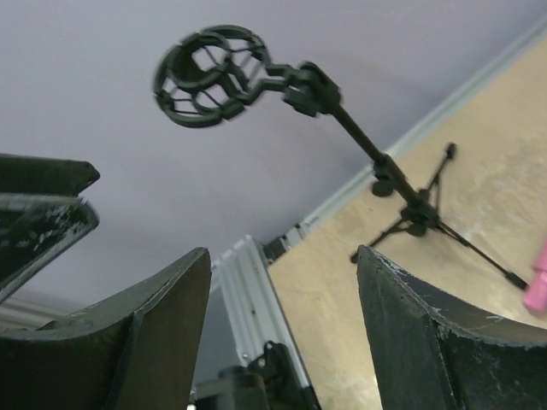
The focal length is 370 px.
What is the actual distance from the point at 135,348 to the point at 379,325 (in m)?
0.073

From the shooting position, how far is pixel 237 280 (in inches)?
23.93

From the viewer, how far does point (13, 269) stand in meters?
0.139

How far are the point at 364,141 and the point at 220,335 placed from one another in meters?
0.406

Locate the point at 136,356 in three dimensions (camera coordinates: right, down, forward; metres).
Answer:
(-0.029, 0.032, 0.078)

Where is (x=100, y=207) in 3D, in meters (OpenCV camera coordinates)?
(-0.236, 0.003, 0.512)

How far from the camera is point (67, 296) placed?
23.64 inches

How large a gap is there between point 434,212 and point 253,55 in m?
0.247

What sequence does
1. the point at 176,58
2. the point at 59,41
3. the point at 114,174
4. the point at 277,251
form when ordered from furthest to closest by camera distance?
the point at 277,251, the point at 114,174, the point at 59,41, the point at 176,58

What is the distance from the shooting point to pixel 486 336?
0.212 feet

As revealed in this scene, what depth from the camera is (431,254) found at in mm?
428

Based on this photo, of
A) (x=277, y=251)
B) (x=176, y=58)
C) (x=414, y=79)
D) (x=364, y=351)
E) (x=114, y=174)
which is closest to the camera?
(x=176, y=58)

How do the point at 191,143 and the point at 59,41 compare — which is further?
the point at 191,143

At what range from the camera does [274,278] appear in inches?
22.32

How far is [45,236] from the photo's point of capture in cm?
14.3

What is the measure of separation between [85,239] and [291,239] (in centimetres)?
30.8

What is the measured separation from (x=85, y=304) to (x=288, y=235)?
358mm

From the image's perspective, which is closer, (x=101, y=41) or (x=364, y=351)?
(x=101, y=41)

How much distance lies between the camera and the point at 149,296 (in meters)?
0.092

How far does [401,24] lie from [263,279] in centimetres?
40.3

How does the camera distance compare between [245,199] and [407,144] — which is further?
[245,199]

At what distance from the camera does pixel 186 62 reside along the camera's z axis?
292 millimetres

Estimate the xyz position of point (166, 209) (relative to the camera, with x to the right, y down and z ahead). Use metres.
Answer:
(-0.157, 0.007, 0.549)
